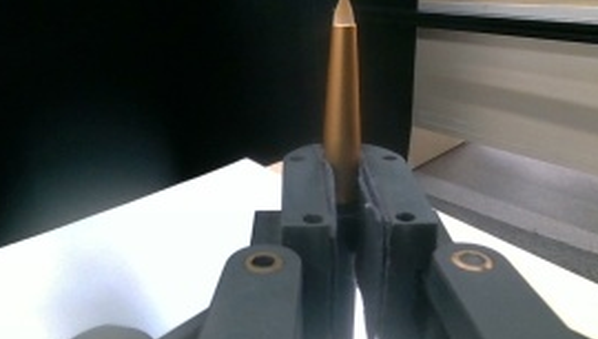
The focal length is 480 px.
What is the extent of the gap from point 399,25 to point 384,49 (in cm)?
7.9

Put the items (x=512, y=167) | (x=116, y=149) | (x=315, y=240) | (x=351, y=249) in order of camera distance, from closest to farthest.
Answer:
(x=315, y=240)
(x=351, y=249)
(x=116, y=149)
(x=512, y=167)

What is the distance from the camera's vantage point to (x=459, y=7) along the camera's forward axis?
50.45 inches

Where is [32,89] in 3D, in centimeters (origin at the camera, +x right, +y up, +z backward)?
(-65.9, 19.7, -117.6)

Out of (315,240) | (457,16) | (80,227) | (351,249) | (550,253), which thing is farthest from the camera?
(550,253)

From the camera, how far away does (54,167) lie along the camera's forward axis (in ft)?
4.106

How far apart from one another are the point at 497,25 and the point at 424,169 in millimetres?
1116

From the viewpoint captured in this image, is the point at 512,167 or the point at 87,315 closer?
the point at 87,315

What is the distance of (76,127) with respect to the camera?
4.130 feet

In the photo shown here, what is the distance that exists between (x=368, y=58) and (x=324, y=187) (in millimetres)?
1292

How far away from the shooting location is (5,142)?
117.2 cm

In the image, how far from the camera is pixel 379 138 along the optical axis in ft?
4.715

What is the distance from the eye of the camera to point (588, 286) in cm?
40.1

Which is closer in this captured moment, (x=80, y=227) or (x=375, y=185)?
(x=375, y=185)

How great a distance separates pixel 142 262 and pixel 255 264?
0.428m

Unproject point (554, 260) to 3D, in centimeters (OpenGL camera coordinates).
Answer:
(78.3, -27.7, -147.3)

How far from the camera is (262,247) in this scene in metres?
0.073

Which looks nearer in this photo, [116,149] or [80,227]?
[80,227]

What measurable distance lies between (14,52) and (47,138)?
0.224m

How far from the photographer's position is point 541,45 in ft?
4.413

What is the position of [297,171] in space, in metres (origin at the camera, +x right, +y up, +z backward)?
(0.000, 0.000, -0.097)

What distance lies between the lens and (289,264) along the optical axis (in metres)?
0.069

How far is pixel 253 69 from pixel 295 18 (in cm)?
22.2
